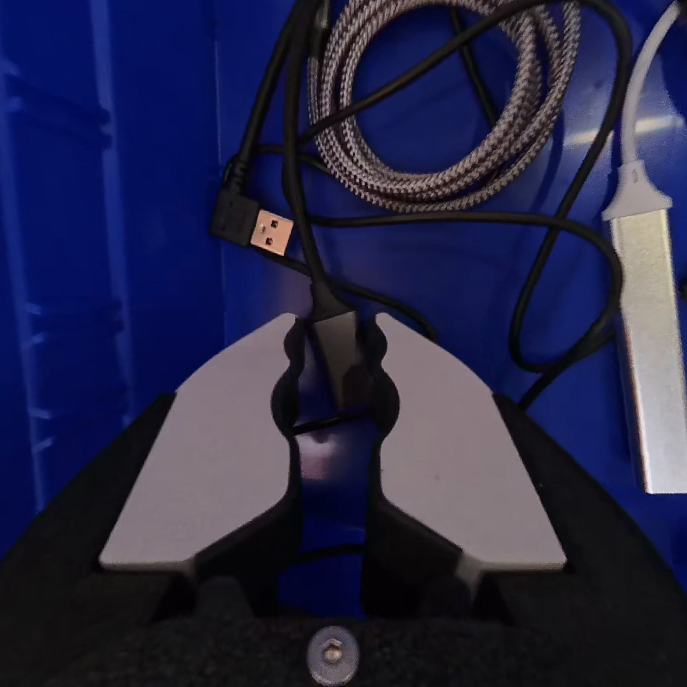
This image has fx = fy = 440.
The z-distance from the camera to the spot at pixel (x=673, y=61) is 12.8 centimetres.
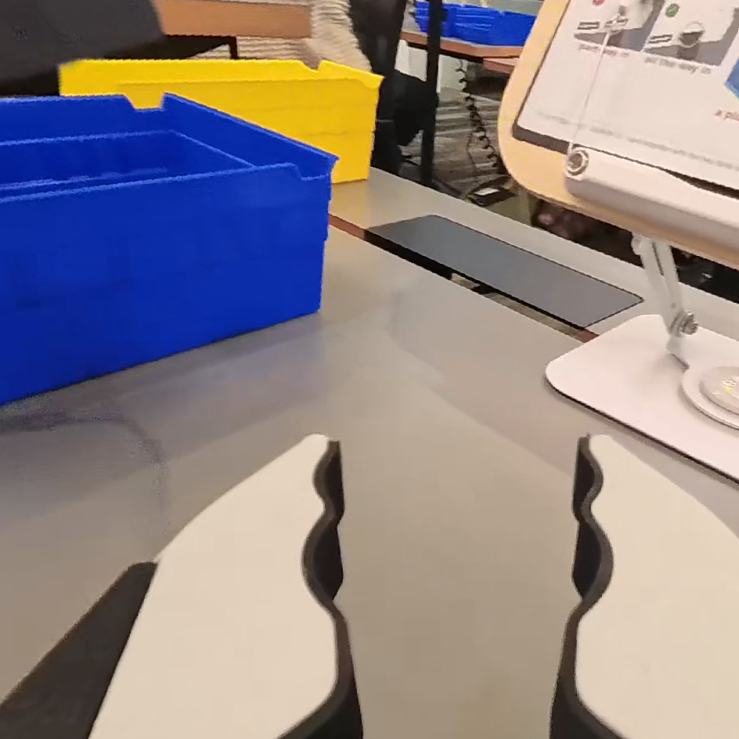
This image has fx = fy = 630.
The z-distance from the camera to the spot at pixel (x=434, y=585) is 25.1 centimetres.
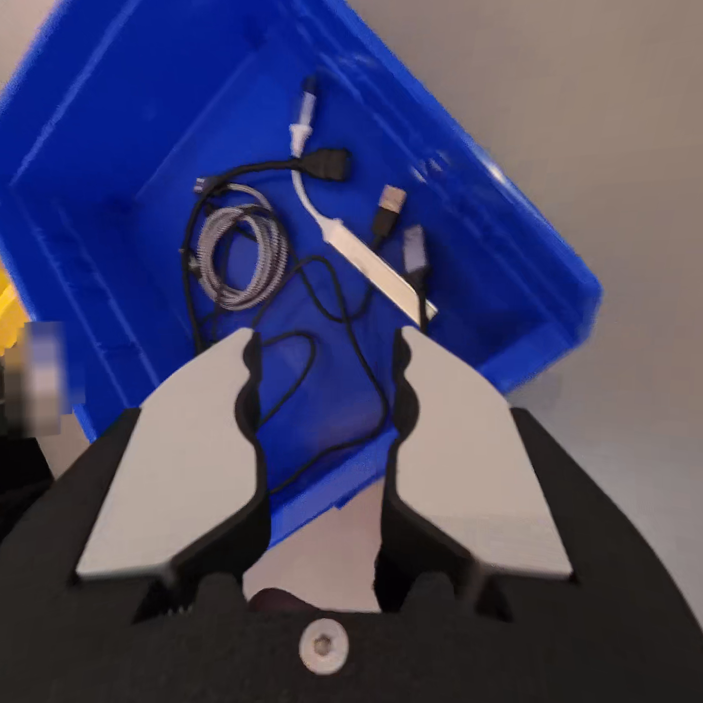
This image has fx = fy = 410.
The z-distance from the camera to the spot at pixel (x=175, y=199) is 31.2 centimetres.
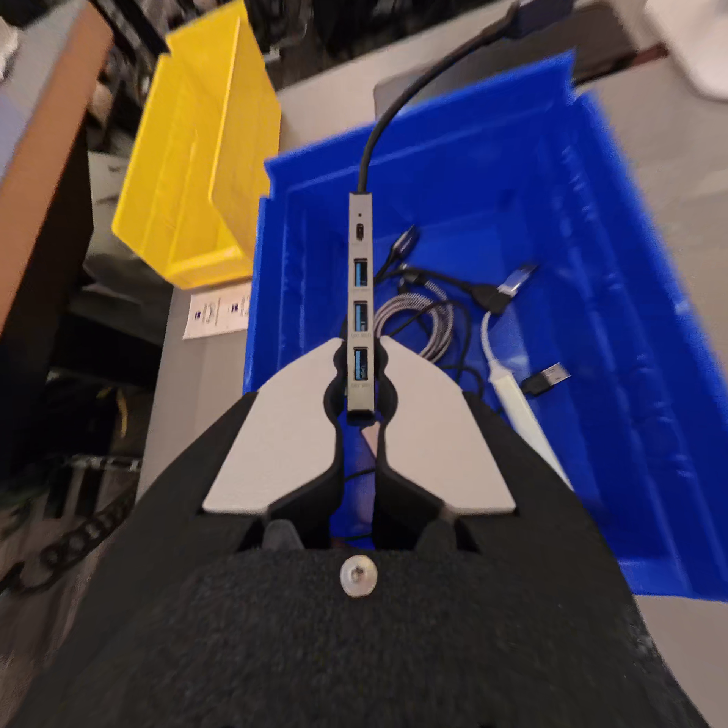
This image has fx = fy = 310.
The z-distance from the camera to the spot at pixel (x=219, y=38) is 35.2 centimetres.
